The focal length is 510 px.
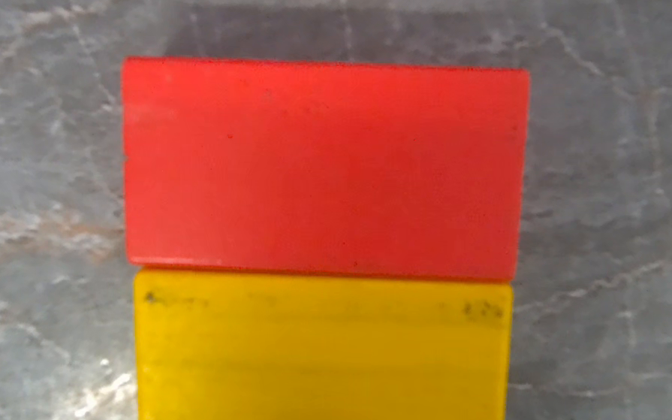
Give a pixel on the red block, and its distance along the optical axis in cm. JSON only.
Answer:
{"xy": [320, 164], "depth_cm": 7.2}

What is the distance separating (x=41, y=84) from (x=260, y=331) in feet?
0.185

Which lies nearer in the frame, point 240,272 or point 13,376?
point 240,272

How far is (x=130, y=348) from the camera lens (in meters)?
0.095

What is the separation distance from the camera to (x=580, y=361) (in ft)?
0.312

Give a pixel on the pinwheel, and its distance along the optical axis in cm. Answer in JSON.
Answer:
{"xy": [423, 247], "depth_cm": 7.4}

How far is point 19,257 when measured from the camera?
0.302 feet

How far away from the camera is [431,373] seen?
78 millimetres

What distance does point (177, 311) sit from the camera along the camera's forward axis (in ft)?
0.249

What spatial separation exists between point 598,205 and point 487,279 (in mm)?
30

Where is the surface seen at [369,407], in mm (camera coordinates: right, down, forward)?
(5, 28, 79)

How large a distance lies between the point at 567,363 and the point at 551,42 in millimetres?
54

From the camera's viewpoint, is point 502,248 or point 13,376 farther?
point 13,376

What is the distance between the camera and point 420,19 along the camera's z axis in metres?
0.085

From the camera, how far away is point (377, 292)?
0.249ft

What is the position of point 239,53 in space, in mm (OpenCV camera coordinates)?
(-17, -25, 86)

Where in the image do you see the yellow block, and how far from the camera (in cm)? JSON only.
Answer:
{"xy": [320, 367], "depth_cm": 7.8}

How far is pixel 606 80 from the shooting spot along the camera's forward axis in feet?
0.285

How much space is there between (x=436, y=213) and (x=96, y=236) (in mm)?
61
